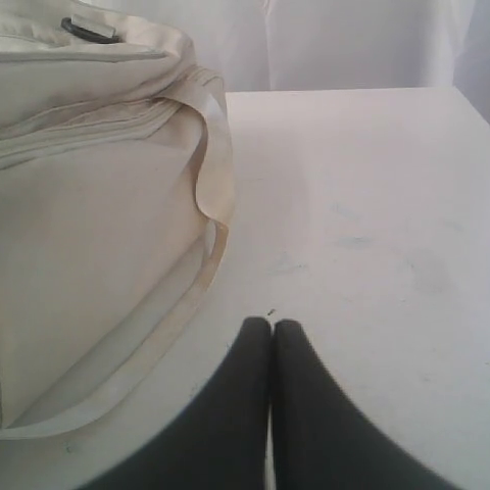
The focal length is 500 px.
The side-to-side move that centers the gripper on the bag located at (69,203) is 10 cm left.
The fingertips would draw even with the bag located at (69,203) after a forward move of 13 cm.
